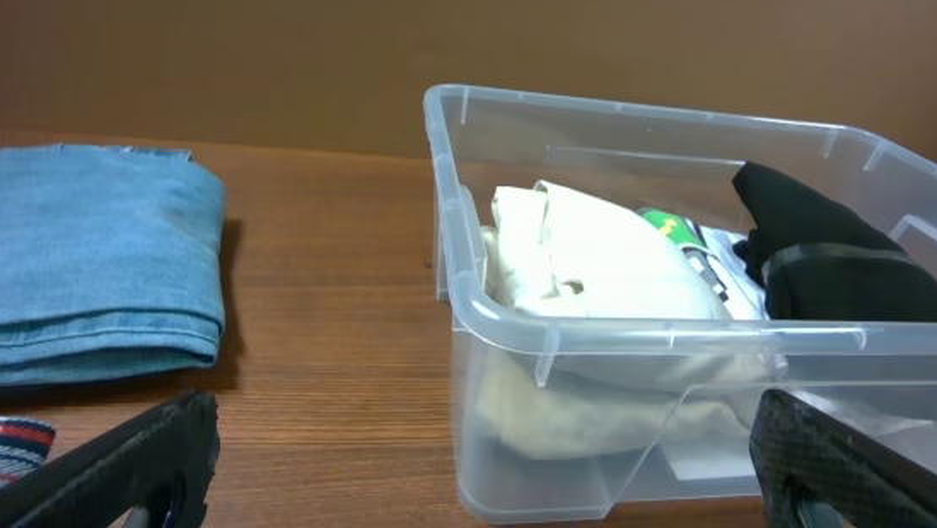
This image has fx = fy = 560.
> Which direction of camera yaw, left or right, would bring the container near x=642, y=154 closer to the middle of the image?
Right.
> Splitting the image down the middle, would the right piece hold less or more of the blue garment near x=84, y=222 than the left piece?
Less.
